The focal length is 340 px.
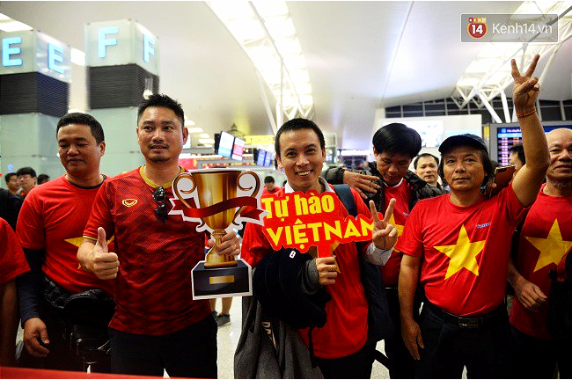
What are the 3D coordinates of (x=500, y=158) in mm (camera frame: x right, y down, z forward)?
(2364, -345, 3709)

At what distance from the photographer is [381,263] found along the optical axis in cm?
123

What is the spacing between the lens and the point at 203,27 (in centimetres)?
675

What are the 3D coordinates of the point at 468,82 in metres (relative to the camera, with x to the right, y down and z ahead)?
(5.78, -3.41, 10.63)

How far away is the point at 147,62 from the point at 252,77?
8.23 metres

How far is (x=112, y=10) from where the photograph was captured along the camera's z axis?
18.2ft

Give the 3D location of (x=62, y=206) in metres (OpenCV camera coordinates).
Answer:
(-0.99, 0.07, 1.48)

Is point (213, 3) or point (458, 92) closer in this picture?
point (213, 3)

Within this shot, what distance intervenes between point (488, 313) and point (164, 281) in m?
1.29

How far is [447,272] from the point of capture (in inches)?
55.5

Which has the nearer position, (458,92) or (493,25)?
(493,25)

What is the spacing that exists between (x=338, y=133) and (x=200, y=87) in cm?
1189

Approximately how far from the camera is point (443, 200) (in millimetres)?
1557

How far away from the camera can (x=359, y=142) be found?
23125 millimetres

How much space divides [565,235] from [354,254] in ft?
3.15

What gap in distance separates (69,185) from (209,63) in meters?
7.65

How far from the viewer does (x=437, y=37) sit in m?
6.25

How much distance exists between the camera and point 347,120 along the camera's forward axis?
1638 centimetres

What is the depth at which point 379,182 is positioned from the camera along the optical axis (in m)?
1.73

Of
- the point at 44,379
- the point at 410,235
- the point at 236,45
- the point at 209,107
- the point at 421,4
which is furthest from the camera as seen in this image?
the point at 209,107

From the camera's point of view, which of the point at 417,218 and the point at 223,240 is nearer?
the point at 223,240

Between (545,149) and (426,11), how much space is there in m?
5.99

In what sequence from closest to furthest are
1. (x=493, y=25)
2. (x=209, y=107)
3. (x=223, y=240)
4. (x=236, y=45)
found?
(x=223, y=240) < (x=493, y=25) < (x=236, y=45) < (x=209, y=107)
